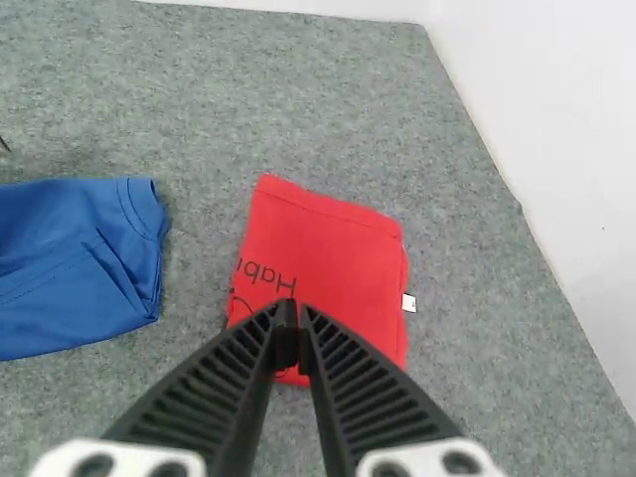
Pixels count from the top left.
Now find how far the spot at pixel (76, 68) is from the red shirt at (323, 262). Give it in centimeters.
28.5
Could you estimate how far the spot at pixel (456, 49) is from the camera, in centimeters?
58.0
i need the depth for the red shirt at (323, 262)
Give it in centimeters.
38.6
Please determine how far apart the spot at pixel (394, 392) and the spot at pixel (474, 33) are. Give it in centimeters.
56.1
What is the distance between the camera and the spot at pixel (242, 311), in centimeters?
34.8
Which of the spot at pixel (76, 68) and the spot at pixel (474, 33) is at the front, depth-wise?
spot at pixel (76, 68)
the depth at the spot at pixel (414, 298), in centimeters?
43.0
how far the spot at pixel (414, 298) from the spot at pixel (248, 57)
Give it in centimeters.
31.0
